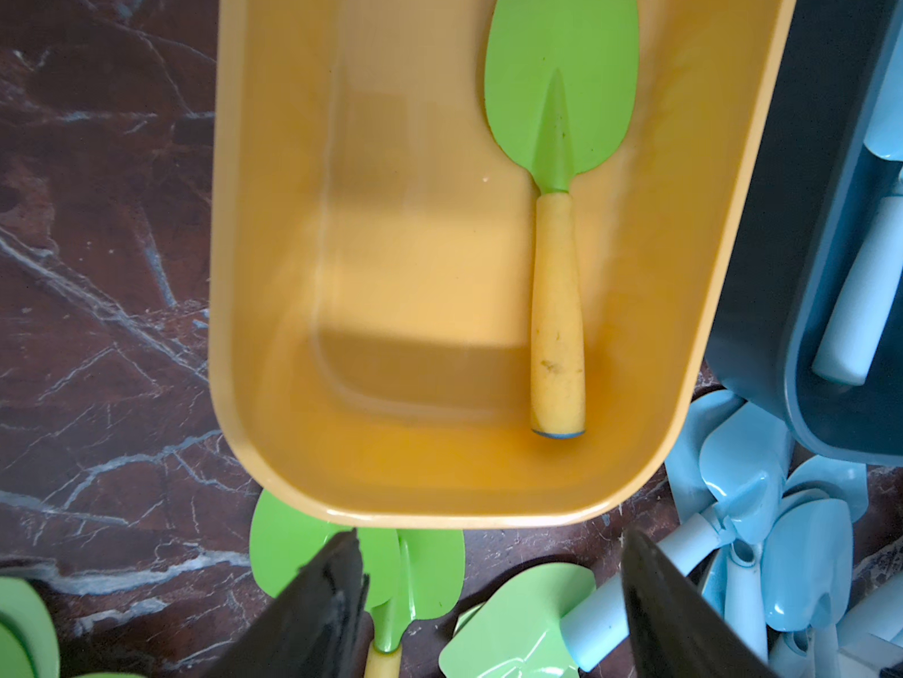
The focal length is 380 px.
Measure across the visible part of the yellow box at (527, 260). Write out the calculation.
Physical size ≈ 16.5 cm
Opposite edges: (212, 260), (727, 260)
Size in the image = 727 - 212 = 515 px
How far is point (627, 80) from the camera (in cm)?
17.2
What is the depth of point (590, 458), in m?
0.17
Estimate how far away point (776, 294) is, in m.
0.17
